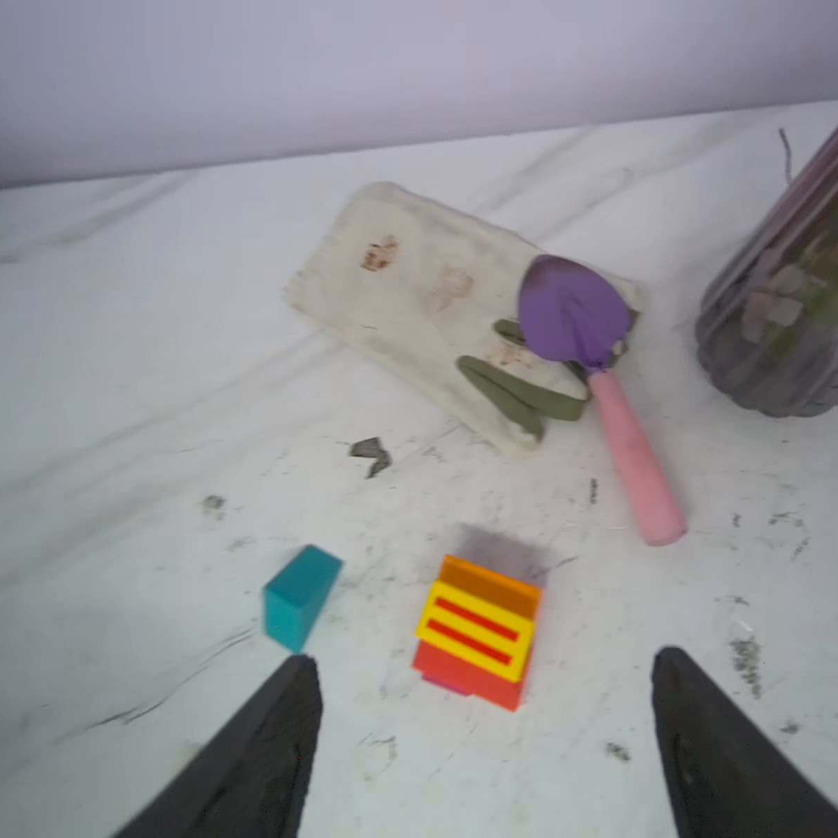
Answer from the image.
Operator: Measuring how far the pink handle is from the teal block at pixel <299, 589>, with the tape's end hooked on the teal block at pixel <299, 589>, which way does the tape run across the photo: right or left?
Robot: right
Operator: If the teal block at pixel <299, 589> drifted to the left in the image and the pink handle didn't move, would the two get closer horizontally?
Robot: no
